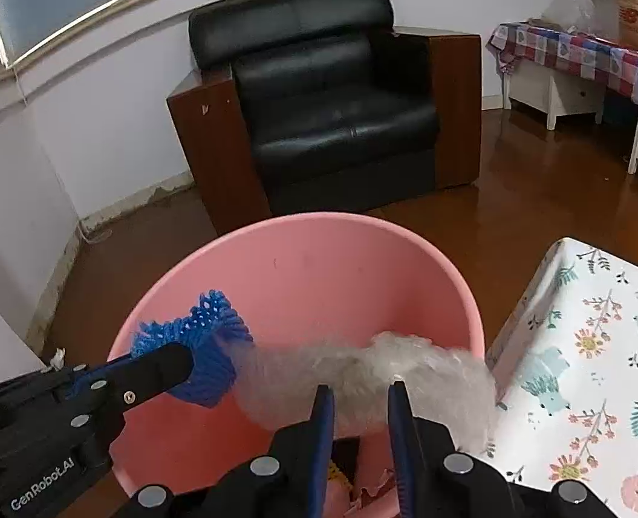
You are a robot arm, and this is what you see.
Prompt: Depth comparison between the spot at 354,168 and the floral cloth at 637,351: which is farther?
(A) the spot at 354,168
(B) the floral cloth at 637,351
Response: A

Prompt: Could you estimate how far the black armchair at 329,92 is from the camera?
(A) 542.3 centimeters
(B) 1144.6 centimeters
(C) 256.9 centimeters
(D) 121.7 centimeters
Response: D

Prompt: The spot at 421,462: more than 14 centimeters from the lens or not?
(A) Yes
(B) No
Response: B

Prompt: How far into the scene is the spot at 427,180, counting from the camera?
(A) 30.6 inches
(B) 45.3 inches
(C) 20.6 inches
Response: B

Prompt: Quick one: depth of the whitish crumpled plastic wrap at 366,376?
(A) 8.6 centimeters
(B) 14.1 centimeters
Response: B

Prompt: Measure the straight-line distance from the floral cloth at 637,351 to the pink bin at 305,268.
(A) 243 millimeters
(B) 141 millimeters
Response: A

